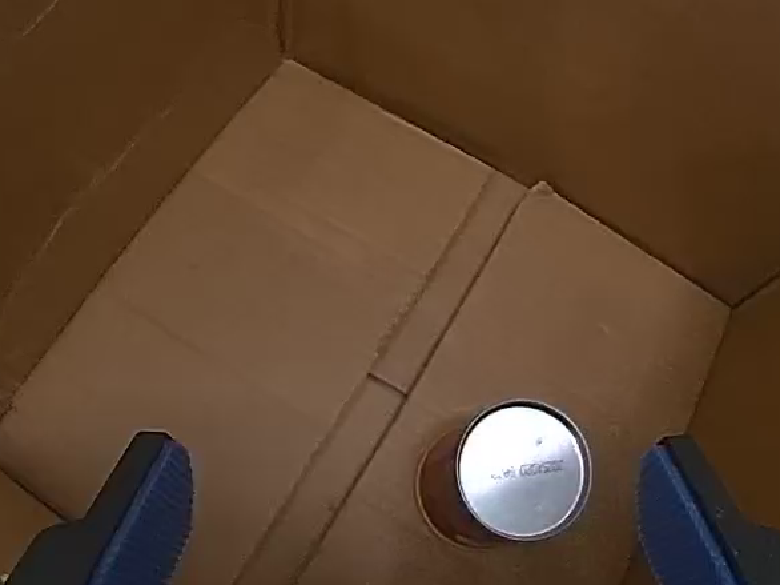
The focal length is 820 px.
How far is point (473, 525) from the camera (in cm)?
30.7
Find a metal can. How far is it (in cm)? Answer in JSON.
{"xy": [509, 472], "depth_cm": 30.3}
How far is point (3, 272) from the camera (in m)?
0.31
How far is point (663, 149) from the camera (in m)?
0.36
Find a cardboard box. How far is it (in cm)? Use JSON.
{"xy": [361, 93], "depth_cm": 44.1}
